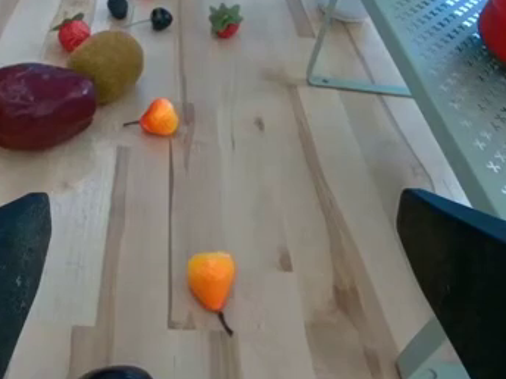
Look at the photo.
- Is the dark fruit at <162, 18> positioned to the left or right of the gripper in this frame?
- left
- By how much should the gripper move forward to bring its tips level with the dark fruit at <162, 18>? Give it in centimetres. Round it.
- 45 centimeters
